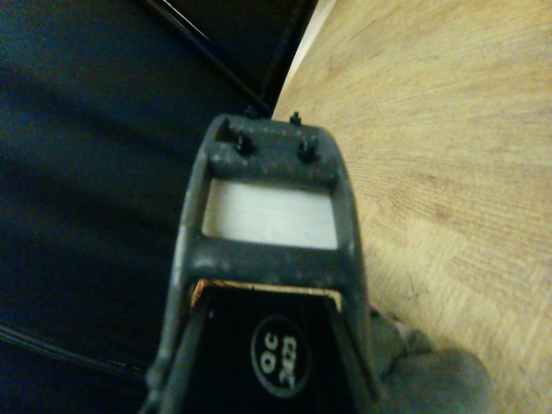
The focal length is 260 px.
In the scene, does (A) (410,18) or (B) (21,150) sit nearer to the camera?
(A) (410,18)

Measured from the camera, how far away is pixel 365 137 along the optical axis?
0.229 meters

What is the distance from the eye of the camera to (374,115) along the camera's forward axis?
22.9 cm

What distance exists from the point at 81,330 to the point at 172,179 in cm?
39.9

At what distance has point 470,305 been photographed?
10.4 cm

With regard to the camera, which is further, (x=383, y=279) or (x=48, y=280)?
(x=48, y=280)

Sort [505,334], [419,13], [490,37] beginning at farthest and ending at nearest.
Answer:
1. [419,13]
2. [490,37]
3. [505,334]

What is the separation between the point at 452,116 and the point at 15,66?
29.92 inches

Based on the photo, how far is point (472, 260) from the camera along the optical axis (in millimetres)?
110

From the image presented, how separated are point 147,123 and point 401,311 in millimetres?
615

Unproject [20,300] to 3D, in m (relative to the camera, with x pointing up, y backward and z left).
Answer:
(-0.245, -0.501, 0.509)

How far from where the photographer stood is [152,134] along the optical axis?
589 mm

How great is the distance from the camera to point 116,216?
0.566 meters

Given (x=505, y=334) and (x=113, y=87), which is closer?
(x=505, y=334)

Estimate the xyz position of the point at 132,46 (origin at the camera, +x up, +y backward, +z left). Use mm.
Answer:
(339, -564, 294)

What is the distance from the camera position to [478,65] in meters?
0.147

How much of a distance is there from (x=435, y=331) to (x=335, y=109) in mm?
266

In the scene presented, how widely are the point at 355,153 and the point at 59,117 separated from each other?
620mm

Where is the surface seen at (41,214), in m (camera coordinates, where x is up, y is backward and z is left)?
(-0.058, -0.518, 0.469)

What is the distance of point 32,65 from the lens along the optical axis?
19.76 inches

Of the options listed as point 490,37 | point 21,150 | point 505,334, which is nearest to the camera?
point 505,334

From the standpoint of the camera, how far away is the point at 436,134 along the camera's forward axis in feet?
0.514

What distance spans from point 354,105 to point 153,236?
53.4 centimetres
